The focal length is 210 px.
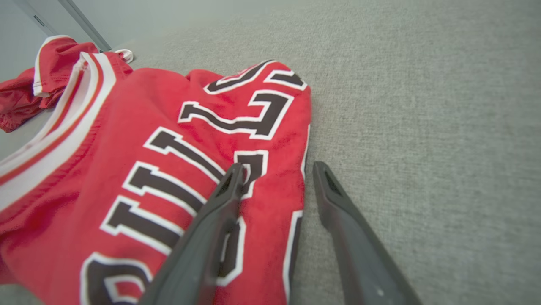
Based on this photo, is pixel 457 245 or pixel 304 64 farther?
pixel 304 64

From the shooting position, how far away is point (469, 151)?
8.7 cm

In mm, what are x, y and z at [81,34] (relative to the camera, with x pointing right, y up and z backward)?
(-849, 525, -900)

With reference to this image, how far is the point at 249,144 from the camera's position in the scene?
0.105 metres

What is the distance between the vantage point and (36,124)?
0.267 metres

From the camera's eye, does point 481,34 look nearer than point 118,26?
Yes

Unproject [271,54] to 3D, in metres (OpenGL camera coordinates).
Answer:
(0.002, 0.083, -0.179)

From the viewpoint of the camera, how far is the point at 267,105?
0.358 feet

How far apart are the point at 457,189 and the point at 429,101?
0.049 metres

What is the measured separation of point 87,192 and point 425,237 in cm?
13.4

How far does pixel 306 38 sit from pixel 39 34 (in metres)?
0.933

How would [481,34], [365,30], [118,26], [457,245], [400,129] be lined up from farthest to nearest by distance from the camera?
[118,26], [365,30], [481,34], [400,129], [457,245]

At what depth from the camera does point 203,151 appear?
0.331 ft

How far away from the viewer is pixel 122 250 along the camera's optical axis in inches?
2.78

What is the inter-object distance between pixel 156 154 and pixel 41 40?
949mm

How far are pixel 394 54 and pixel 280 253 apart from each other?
0.143 metres

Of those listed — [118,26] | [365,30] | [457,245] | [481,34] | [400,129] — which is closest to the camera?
[457,245]

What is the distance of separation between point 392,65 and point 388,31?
4.6 cm

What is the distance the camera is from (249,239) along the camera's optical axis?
0.253ft

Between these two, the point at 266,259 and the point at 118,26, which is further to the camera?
the point at 118,26

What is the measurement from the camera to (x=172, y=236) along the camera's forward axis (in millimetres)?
75

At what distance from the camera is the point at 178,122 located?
112mm

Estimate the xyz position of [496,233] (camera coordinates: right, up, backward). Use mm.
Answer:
(80, -29, -70)
